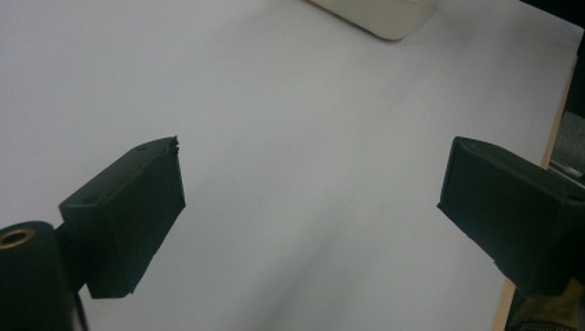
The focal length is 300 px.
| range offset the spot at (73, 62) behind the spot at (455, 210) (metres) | 0.16 |
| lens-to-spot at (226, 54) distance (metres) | 0.27 |
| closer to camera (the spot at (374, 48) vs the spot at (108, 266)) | spot at (108, 266) |
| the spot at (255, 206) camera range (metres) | 0.19 |
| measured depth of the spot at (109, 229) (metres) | 0.06 |
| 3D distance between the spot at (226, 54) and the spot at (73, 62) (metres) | 0.13 |
